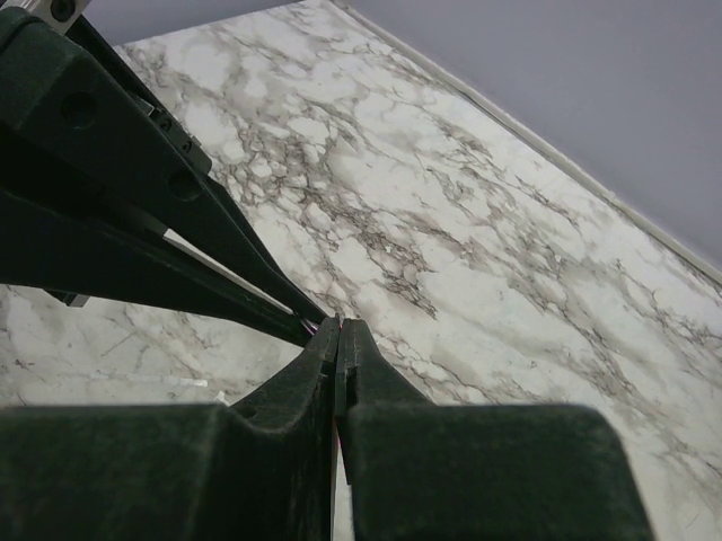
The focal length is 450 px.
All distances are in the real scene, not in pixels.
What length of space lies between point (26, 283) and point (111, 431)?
0.09m

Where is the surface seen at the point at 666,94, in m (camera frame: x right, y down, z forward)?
(0.360, -0.212, 0.521)

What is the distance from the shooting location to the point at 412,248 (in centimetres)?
48.3

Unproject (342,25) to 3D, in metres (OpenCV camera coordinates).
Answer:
(-0.034, -0.407, 0.725)

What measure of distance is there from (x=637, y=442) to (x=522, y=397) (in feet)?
0.37

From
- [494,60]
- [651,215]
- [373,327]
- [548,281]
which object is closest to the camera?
[373,327]

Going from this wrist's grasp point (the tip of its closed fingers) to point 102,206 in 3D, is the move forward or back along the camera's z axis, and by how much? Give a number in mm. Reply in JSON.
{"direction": "back", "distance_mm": 35}

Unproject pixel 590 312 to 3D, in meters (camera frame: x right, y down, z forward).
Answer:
(0.247, 0.044, 0.480)

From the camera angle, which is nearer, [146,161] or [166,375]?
[146,161]

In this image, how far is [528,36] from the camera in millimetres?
601

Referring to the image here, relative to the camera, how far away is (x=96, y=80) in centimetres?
9.4

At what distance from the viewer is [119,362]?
35.7 cm

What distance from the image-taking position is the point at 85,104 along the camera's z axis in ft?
0.31

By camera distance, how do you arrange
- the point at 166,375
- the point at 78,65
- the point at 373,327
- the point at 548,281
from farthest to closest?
1. the point at 548,281
2. the point at 373,327
3. the point at 166,375
4. the point at 78,65

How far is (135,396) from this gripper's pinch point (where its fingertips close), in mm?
272

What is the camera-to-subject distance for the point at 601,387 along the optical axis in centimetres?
42.9

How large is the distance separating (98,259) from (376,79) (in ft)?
2.02

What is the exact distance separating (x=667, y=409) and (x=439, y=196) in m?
0.32

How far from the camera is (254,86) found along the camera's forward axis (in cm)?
59.0

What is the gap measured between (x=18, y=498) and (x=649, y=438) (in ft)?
1.63

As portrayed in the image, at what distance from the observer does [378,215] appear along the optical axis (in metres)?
0.50

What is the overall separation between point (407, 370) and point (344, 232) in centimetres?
16.3

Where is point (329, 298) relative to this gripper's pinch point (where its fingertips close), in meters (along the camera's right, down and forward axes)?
(-0.025, 0.006, 0.279)

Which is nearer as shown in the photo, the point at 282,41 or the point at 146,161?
the point at 146,161

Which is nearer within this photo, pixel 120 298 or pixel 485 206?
pixel 120 298

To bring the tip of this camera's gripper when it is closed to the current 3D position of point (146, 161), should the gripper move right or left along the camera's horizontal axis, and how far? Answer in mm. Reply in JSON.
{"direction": "left", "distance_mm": 48}

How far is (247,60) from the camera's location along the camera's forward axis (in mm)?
620
